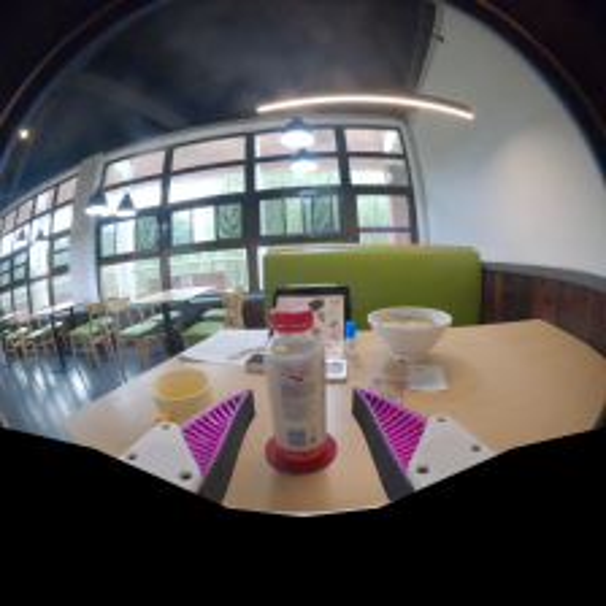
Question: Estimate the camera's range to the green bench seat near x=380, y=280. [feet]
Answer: 4.0 ft.

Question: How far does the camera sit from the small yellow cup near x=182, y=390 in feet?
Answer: 1.0 ft.

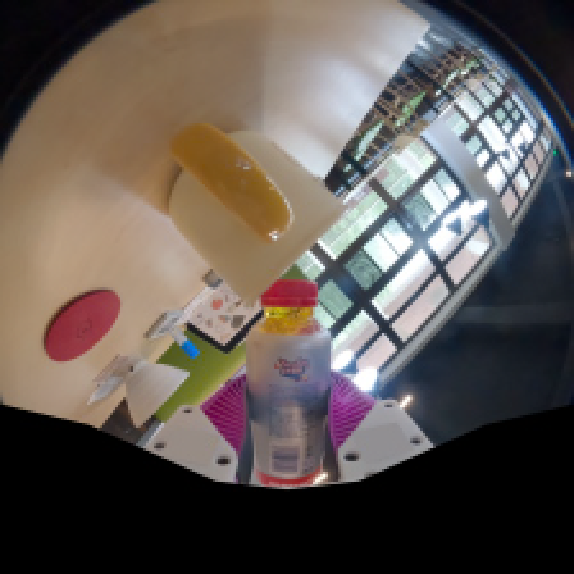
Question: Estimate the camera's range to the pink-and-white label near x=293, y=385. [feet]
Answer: 0.3 ft.

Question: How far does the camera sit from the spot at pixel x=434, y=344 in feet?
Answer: 8.5 ft.

